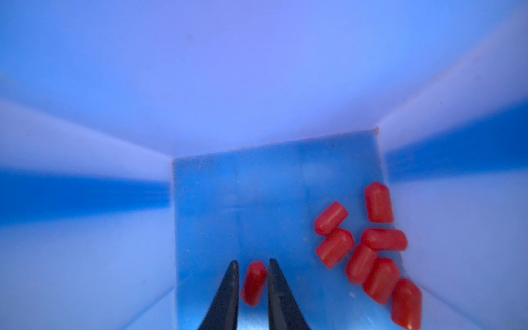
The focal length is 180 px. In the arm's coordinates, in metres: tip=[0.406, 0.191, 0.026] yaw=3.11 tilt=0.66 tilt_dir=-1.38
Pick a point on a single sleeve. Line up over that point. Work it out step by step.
Single sleeve: pixel (253, 283)
Where the gripper would land: (259, 262)
Gap right in the picture ≈ -0.004 m
Gap up in the picture ≈ -0.010 m
Picture right, in the arm's axes = (cos(yaw), sin(yaw)) = (cos(3.11), sin(3.11)) = (-1.000, 0.032)
Picture up, in the arm's axes = (-sin(yaw), cos(yaw)) = (-0.032, -1.000)
Move = gap right × picture right + gap up × picture up = -0.004 × (-1.000, 0.032) + (-0.010) × (-0.032, -1.000) = (0.004, 0.010) m
Target = tip + move = (0.406, 0.191) + (0.004, 0.010) = (0.410, 0.201) m
Length of the move = √(0.004² + 0.010²) = 0.011 m
Lined up before moving (within 0.02 m)? 0.011 < 0.02, so yes
